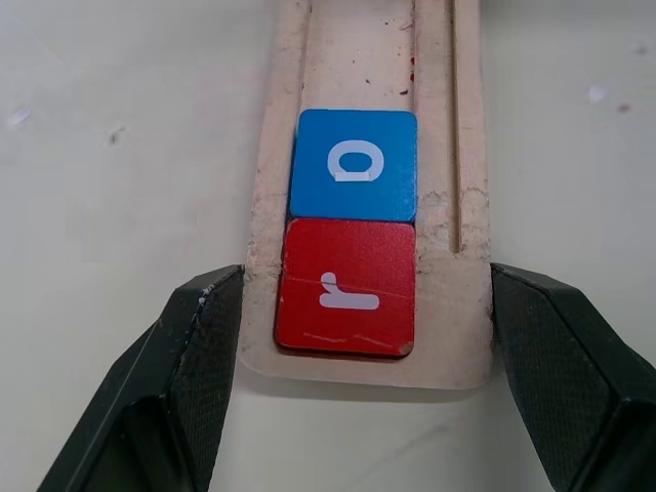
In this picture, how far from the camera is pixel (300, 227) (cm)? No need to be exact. About 10 centimeters.
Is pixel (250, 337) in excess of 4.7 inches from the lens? No.
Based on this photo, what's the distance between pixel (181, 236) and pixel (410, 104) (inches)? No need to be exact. About 3 inches.
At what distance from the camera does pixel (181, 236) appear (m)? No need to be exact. About 0.10 meters.
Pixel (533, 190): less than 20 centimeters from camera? Yes.
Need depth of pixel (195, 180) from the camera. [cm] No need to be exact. About 11 centimeters.
